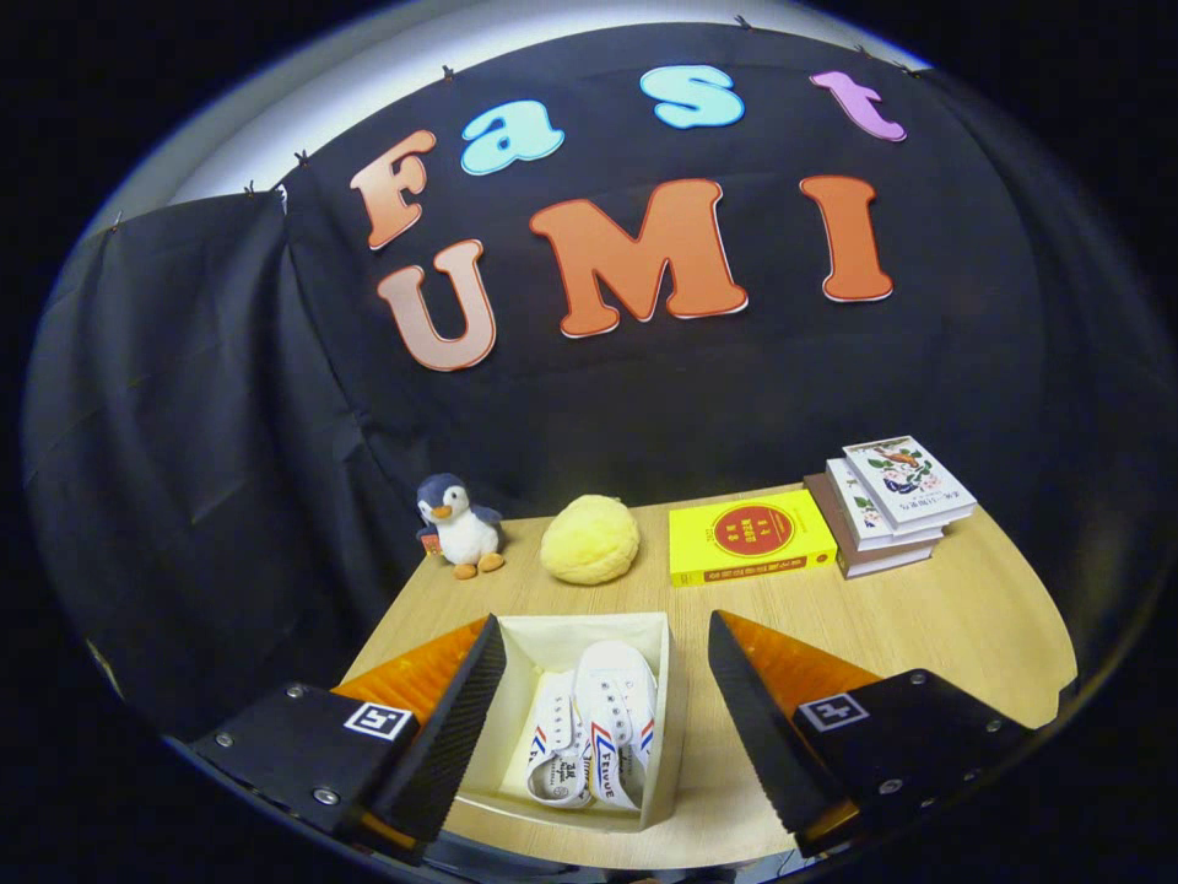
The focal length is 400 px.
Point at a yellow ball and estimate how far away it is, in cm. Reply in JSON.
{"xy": [590, 538], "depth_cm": 60.0}
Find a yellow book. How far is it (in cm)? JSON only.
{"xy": [747, 540], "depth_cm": 57.7}
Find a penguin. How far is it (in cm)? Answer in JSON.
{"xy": [459, 526], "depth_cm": 70.0}
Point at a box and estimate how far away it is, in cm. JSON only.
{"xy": [668, 725], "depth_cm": 26.0}
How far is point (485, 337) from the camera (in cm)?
78.3
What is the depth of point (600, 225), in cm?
61.7
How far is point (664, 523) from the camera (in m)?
0.722
